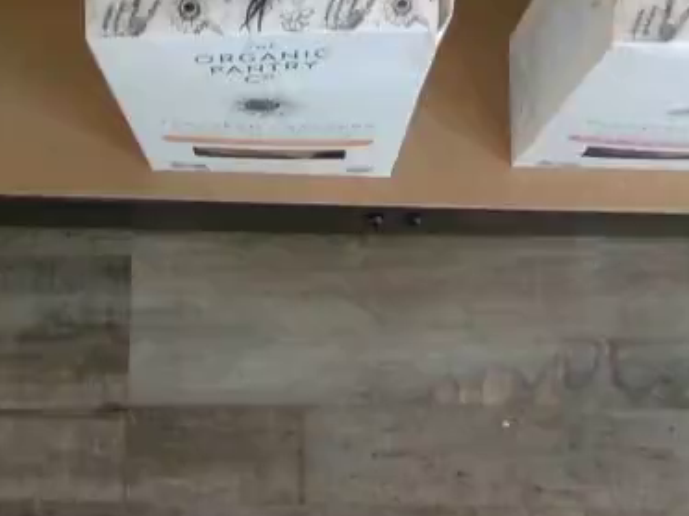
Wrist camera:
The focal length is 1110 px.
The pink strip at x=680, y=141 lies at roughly 19.6 inches from the camera.
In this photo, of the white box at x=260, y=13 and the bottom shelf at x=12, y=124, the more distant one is the bottom shelf.
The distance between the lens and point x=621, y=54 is 15.6 inches.
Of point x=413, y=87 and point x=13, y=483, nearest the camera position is point x=413, y=87.
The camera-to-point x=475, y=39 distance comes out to 22.6 inches.
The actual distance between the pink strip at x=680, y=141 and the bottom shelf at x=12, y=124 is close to 12.4 inches.
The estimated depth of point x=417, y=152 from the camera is 22.2 inches.
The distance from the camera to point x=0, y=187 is 21.6 inches.
